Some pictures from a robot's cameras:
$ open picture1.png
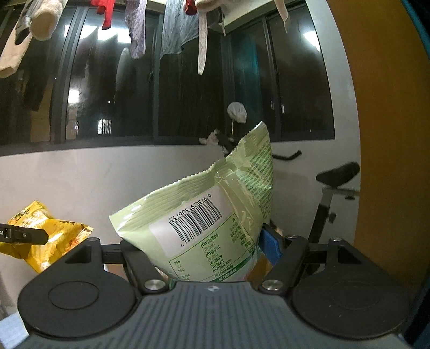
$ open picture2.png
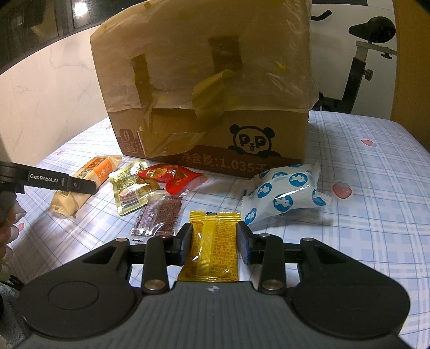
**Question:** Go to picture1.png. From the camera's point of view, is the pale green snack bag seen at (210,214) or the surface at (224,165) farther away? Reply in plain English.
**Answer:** I'd go with the surface at (224,165).

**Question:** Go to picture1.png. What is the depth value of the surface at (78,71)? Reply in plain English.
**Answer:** Close to 43.7 inches.

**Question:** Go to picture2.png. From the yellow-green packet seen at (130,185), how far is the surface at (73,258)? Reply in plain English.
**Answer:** Roughly 4.9 inches in a straight line.

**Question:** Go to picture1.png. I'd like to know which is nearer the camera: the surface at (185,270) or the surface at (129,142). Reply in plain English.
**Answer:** The surface at (185,270), by the look of it.

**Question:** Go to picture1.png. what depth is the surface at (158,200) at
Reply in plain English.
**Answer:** 3.8 inches.

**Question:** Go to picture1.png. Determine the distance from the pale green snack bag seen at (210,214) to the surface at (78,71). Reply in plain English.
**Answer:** I get 65.2 inches.

